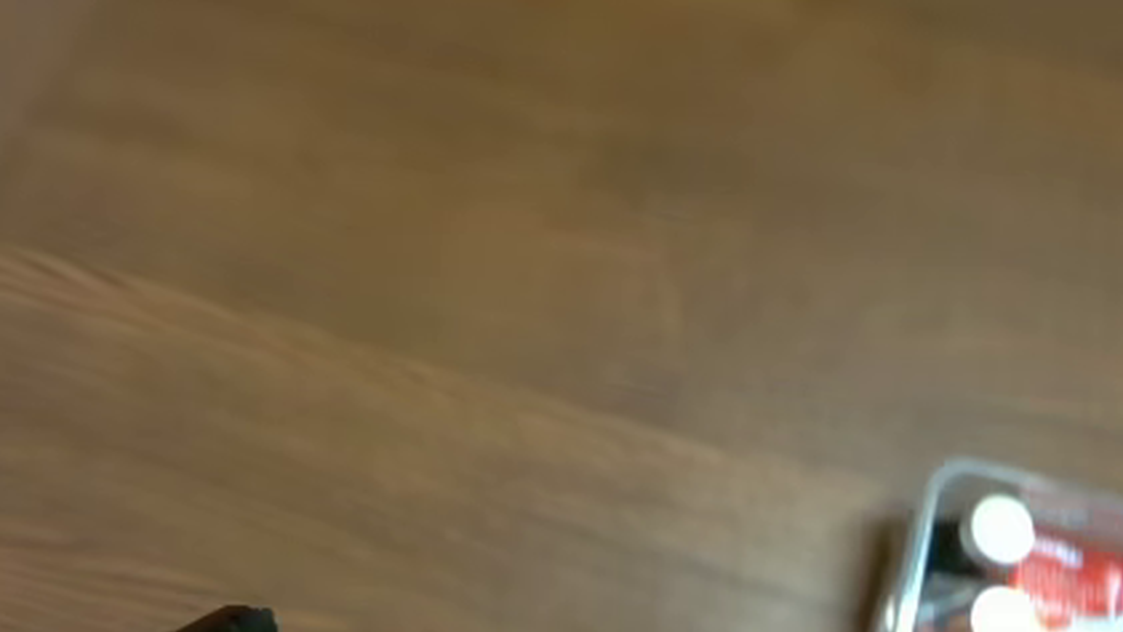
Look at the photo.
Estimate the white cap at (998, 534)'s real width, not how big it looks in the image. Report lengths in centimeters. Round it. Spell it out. Three centimetres.
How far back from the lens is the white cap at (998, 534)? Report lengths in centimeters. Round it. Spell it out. Forty-one centimetres.
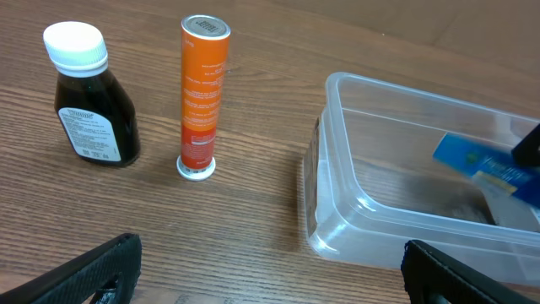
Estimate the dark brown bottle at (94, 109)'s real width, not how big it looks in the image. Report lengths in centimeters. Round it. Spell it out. Five centimetres.
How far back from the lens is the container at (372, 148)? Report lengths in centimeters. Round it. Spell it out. Twenty-nine centimetres.
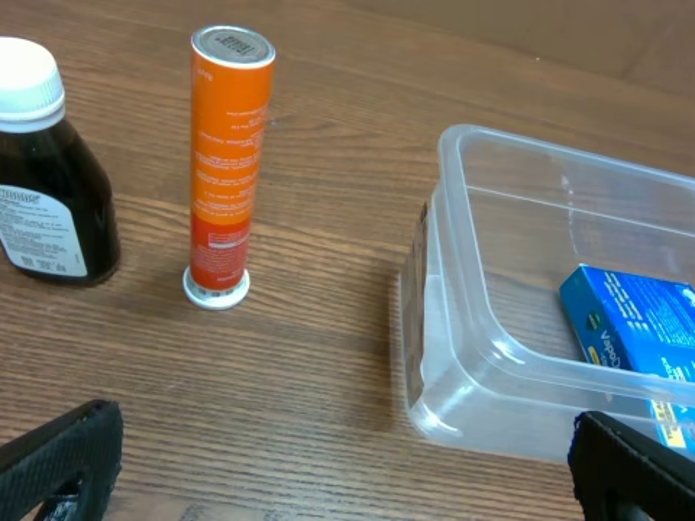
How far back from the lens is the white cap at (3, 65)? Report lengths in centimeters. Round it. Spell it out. Sixteen centimetres.
